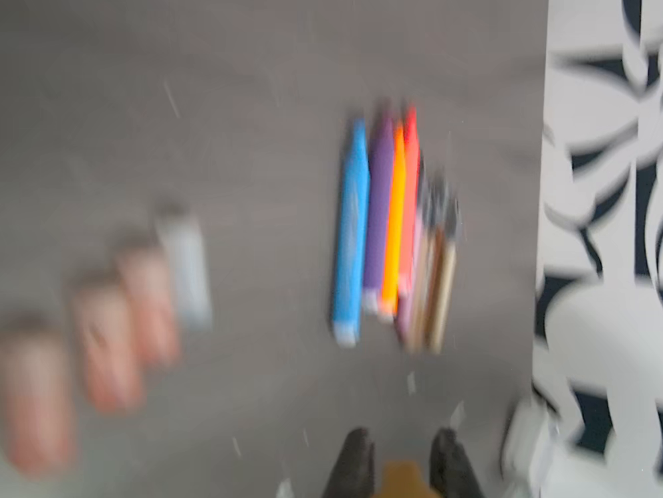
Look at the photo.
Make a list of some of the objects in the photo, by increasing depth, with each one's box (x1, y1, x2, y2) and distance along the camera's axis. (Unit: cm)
- white cylinder: [156, 208, 213, 331], 17.1 cm
- blue marker: [332, 119, 370, 347], 26.2 cm
- purple marker: [362, 113, 394, 313], 28.8 cm

